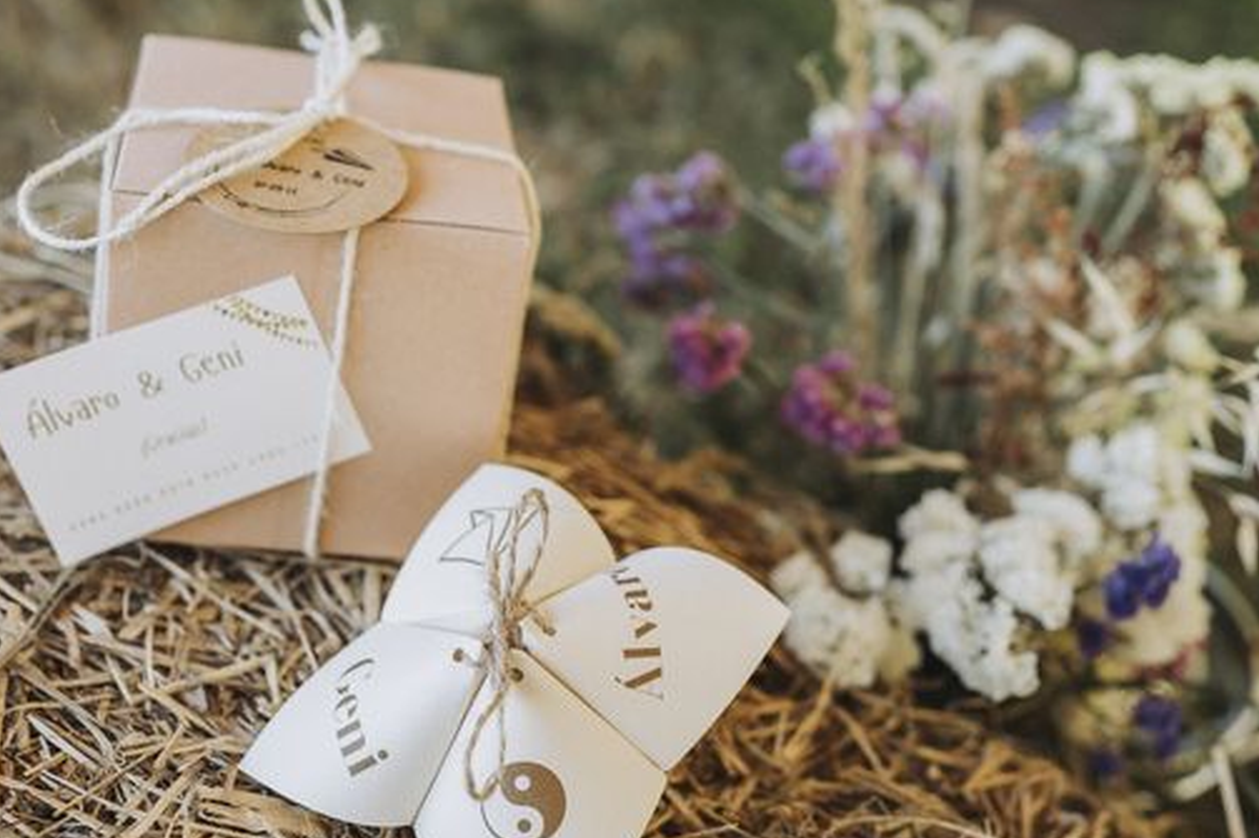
I'd like to know the distance between the white dried flower at 1220,86 and the round kraft paper tag at 314,181. [cm] Reply in plain English.
It's about 20.8 cm.
am i right that the round kraft paper tag is further from camera than the white dried flower at 1220,86
Return a boolean.
false
What's the depth of the brown cardboard box at 396,288 in this frame (cm)? Reply in plain English.
About 40.8 cm.
Less than 30 cm between the lens and the spot at pixel 479,561? Return a boolean.
false
Checking: how far is the spot at pixel 734,756 from my camera right now (cm)? Reply in plain English.
Close to 42.1 cm.
How distant is the spot at pixel 824,764 from the brown cardboard box at 396,288 (cm)? Reply in plain English.
It comes to 13.1 cm.
How far off is the spot at pixel 296,749 from whoever took this picture (cm)? Reply in plain English.
37.9 cm from the camera.
Please tell me the depth of the spot at pixel 824,764 as seen from the camera. [cm] Reply in plain English.
That's 43.3 cm.
